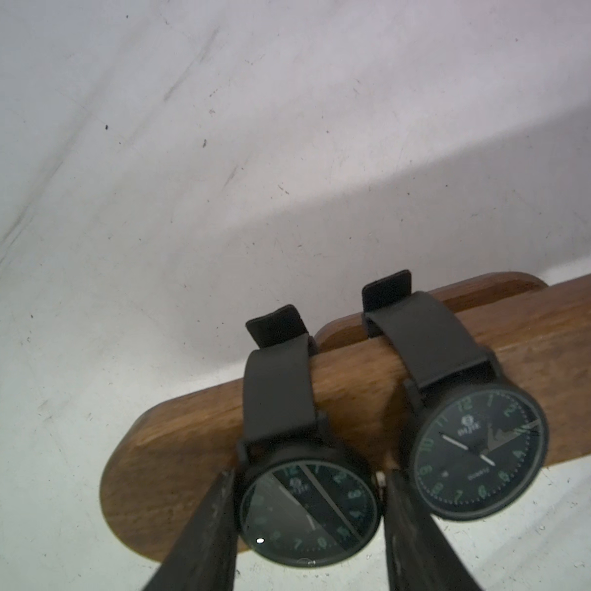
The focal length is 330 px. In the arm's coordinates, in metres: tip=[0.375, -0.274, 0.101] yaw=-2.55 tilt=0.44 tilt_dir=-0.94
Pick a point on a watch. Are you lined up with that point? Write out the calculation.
Watch: at (289, 440)
Spot straight below the gripper: (305, 484)
Error right in the picture ≈ -0.003 m
Error up in the picture ≈ 0.017 m
Picture right, in the arm's axes = (cos(yaw), sin(yaw)) = (cos(-2.55), sin(-2.55)) = (-0.830, -0.558)
Picture up, in the arm's axes = (-sin(yaw), cos(yaw)) = (0.558, -0.830)
Move = error right · picture right + error up · picture up = -0.003 · (-0.830, -0.558) + 0.017 · (0.558, -0.830) = (0.012, -0.012) m
Goal = tip + move = (0.375, -0.274) + (0.012, -0.012) = (0.387, -0.286) m
Distance to move = √(0.012² + (-0.012)²) = 0.017 m
Lined up (within 0.02 m)? 0.017 < 0.02, so yes
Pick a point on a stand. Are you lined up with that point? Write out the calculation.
Stand: at (583, 357)
Spot straight below the gripper: (305, 484)
Error right in the picture ≈ 0.074 m
Error up in the picture ≈ 0.036 m
Picture right, in the arm's axes = (cos(yaw), sin(yaw)) = (cos(-2.55), sin(-2.55)) = (-0.830, -0.558)
Picture up, in the arm's axes = (-sin(yaw), cos(yaw)) = (0.558, -0.830)
Move = error right · picture right + error up · picture up = 0.074 · (-0.830, -0.558) + 0.036 · (0.558, -0.830) = (-0.041, -0.071) m
Goal = tip + move = (0.375, -0.274) + (-0.041, -0.071) = (0.334, -0.345) m
Distance to move = √((-0.041)² + (-0.071)²) = 0.082 m
Lined up (within 0.02 m)? 0.082 ≥ 0.02, so no
